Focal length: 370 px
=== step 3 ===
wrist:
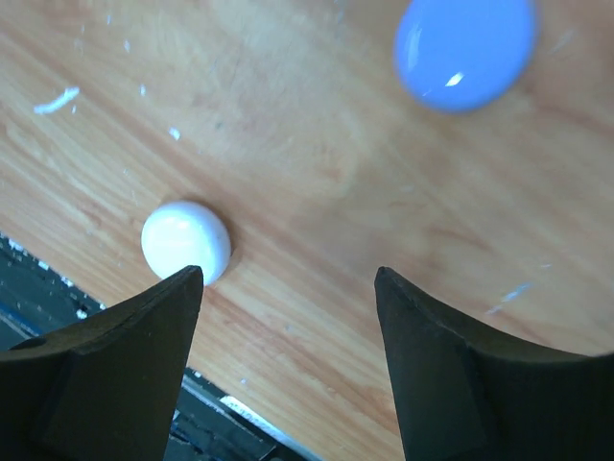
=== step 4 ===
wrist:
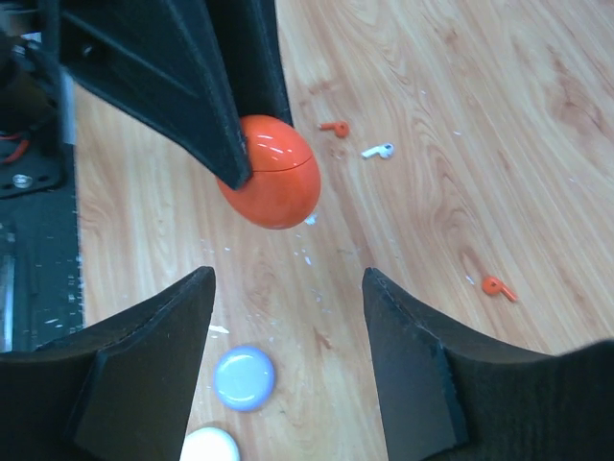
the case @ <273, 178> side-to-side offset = Left: 0.5 centimeters.
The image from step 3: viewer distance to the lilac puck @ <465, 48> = 13.5 centimeters.
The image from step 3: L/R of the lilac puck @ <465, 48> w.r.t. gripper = Right.
